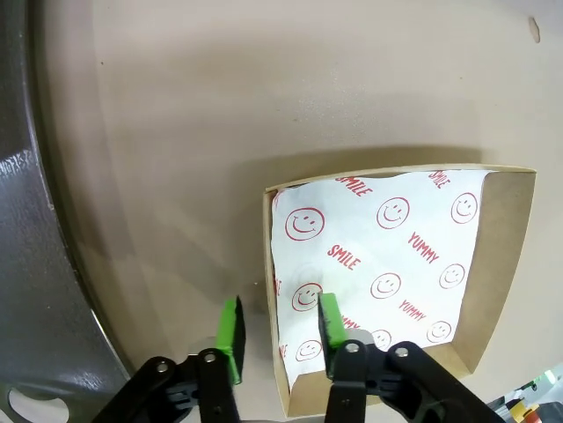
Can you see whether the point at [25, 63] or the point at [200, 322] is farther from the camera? The point at [200, 322] is further.
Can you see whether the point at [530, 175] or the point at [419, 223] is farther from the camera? The point at [419, 223] is further.
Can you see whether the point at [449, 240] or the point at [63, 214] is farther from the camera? The point at [449, 240] is further.
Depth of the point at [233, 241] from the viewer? Around 6.0 inches.
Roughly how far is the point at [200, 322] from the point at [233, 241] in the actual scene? About 2.2 inches.
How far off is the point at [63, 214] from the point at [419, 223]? I get 7.3 inches.
